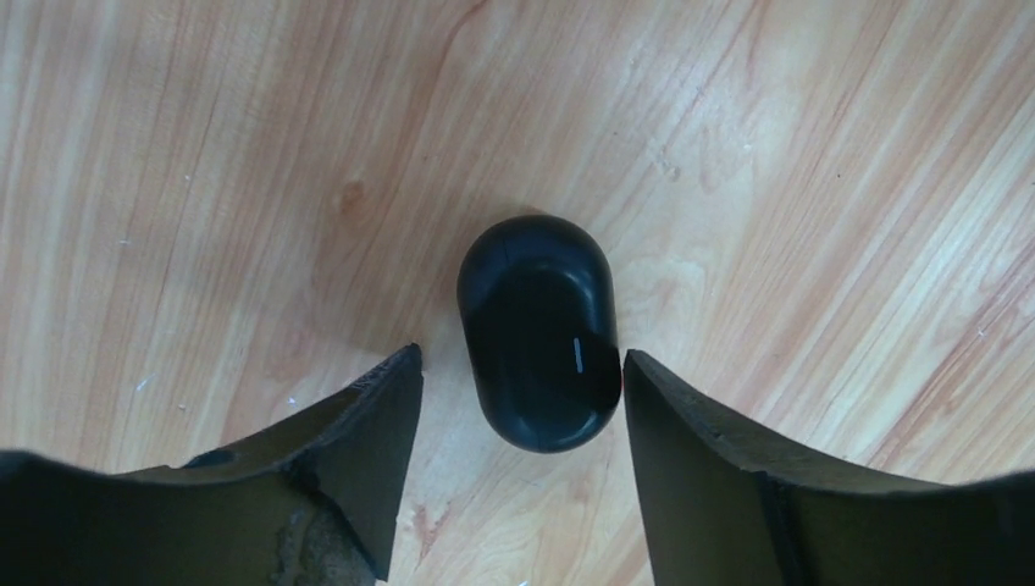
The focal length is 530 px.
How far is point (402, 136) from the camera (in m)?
0.13
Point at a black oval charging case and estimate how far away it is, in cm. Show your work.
Pixel: (538, 331)
Endpoints: (523, 217), (559, 452)
Span in the image = √((559 - 523)² + (452 - 217)²) = 238 px
Actual span ≈ 6.2 cm
Depth = focal length · actual span / span in the image = 530 · 6.2 / 238 = 13.8 cm
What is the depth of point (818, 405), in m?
0.17
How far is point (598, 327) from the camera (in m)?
0.13
